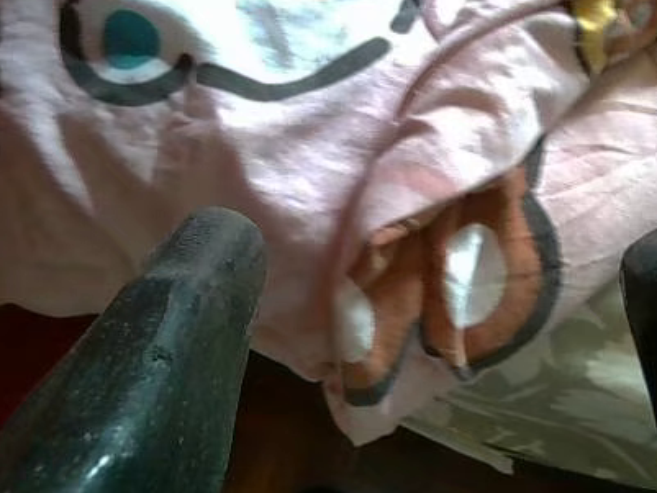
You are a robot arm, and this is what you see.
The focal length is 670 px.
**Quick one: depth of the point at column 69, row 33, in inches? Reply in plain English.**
The range from the camera to the point at column 69, row 33 is 11.3 inches.

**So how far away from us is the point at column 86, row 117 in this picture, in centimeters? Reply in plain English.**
The camera is separated from the point at column 86, row 117 by 28.6 centimeters.

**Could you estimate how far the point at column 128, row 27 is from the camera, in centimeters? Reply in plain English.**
The point at column 128, row 27 lies at roughly 27.9 centimeters from the camera.

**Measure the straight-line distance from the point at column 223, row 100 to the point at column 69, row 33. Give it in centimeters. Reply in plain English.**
The distance from the point at column 223, row 100 to the point at column 69, row 33 is 7.4 centimeters.

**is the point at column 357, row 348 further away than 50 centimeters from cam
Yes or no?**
no

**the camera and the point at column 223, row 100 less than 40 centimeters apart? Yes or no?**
yes

